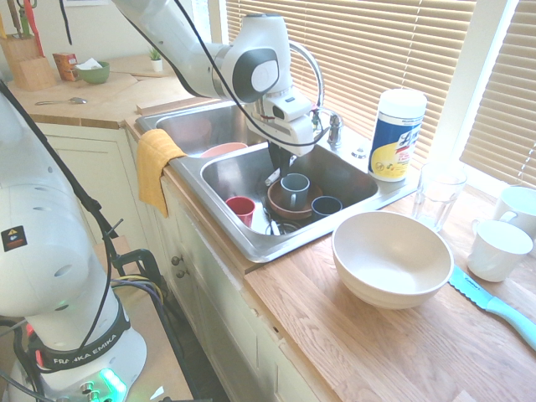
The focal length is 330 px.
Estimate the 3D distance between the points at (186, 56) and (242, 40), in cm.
10.2
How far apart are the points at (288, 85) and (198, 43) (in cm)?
18.1
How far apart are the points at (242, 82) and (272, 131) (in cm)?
19.3
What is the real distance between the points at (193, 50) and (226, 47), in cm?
6.2
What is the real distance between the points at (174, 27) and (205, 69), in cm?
7.8
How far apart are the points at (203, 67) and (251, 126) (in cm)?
23.3
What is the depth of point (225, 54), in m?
0.55
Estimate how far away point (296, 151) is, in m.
0.68
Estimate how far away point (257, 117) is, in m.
0.75
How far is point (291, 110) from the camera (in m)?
0.62
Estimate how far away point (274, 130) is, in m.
0.71
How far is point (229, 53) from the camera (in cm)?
54.4
